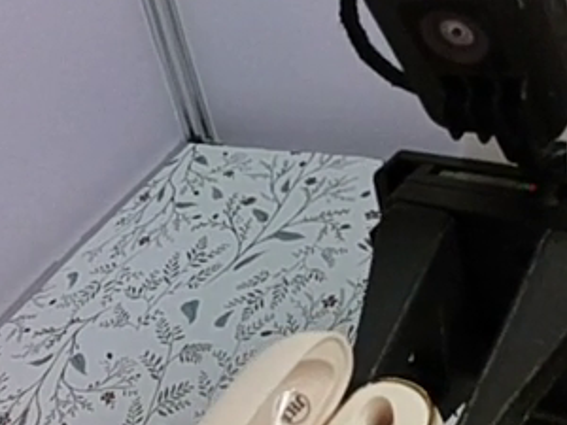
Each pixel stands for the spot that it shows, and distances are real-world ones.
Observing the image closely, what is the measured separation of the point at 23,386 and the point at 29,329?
0.269 ft

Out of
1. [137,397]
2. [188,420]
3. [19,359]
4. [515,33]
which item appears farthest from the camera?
[19,359]

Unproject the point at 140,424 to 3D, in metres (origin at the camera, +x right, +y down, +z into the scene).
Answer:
(-0.119, 0.173, 0.504)

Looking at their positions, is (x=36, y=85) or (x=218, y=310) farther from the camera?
(x=36, y=85)

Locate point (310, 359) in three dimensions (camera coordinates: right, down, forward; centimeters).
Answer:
(0.5, 3.1, 13.2)

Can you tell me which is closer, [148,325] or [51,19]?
[148,325]

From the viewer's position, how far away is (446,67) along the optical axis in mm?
130

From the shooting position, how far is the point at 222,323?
1.908 ft

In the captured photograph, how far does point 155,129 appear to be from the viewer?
34.44 inches

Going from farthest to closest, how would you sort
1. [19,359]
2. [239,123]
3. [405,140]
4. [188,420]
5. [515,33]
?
[239,123], [405,140], [19,359], [188,420], [515,33]

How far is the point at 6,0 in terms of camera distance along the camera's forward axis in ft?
2.091

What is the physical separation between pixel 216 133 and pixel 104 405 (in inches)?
19.87

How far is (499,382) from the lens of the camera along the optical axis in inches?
5.03

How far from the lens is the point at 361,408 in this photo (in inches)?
5.12

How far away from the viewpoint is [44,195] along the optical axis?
2.363 feet

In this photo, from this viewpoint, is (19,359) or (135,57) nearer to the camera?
(19,359)

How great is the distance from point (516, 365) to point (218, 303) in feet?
1.619

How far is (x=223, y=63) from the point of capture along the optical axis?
2.803ft

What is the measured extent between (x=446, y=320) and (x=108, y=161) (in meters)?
0.693

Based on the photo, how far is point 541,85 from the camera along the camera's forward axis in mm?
122

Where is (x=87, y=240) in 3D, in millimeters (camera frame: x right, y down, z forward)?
(-231, 35, 741)

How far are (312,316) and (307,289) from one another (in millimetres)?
38

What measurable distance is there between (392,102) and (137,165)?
344 millimetres
